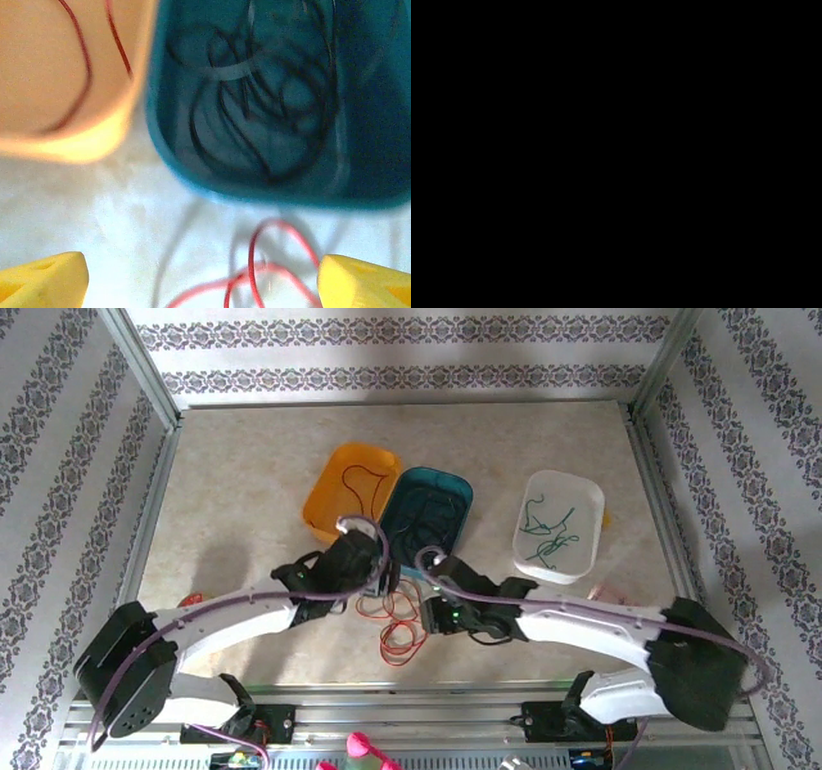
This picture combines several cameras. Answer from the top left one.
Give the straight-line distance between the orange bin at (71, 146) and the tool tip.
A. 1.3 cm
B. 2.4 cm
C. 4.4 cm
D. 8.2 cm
D. 8.2 cm
